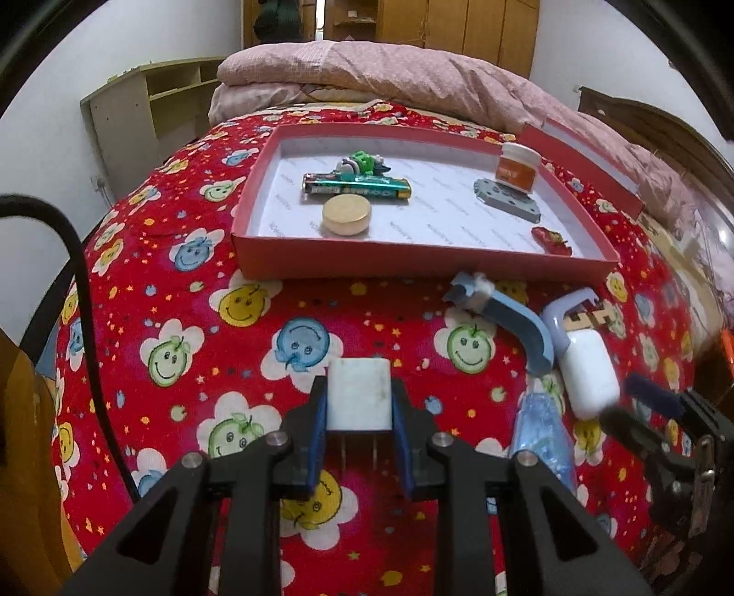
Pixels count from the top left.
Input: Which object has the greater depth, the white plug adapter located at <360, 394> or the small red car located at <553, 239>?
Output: the small red car
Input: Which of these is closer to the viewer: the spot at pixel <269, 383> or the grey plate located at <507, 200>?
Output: the spot at pixel <269, 383>
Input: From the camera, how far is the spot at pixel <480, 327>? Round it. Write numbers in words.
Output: fifteen centimetres
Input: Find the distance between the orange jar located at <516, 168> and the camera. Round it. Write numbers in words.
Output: twenty centimetres
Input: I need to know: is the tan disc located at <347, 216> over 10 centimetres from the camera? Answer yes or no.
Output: yes
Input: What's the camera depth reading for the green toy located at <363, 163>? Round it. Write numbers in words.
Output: twenty centimetres
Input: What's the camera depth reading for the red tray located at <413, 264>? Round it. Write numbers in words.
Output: fourteen centimetres
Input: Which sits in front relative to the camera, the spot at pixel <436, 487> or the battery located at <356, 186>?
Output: the spot at pixel <436, 487>
